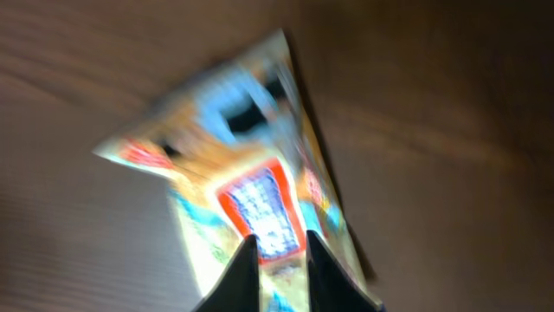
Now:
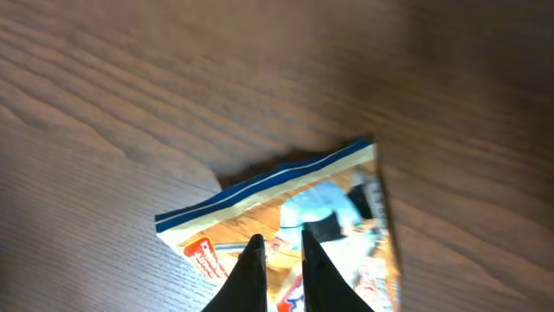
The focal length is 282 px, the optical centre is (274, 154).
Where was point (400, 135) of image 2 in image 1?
[310, 31]
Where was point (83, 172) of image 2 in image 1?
[18, 122]
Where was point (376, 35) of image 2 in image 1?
out of view
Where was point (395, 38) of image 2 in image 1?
out of view
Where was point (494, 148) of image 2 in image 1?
[394, 30]
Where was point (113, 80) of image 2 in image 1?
[23, 21]
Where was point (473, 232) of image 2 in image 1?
[387, 110]
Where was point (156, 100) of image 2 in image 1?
[73, 36]
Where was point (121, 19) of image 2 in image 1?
out of view
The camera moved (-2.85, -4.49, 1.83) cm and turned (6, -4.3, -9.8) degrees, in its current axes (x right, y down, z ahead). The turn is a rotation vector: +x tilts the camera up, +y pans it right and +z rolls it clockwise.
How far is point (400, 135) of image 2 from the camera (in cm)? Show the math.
In image 1: (310, 31)
Lens distortion: small
With the camera's turn undone = (310, 31) rotated by (-6, 4.3, 9.8) degrees = (347, 72)
Disparity in y = 72 - 135 = -63 px
Pixels from centre = 72 - 154 = -82 px
Depth = (focal length * move down - pixels from centre * move ahead) / disparity = (282 * (-4.49) - (-82) * 1.83) / (-63) = (-1266.18 - (-150.06)) / (-63) = -1116.12 / (-63) = 17.7 cm
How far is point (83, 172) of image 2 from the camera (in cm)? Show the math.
In image 1: (18, 122)
Lens distortion: small
With the camera's turn undone = (18, 122) rotated by (-6, 4.3, 9.8) degrees = (63, 114)
Disparity in y = 114 - 172 = -58 px
Pixels from centre = 114 - 154 = -40 px
Depth = (focal length * move down - pixels from centre * move ahead) / disparity = (282 * (-4.49) - (-40) * 1.83) / (-58) = (-1266.18 - (-73.2)) / (-58) = -1192.98 / (-58) = 20.6 cm
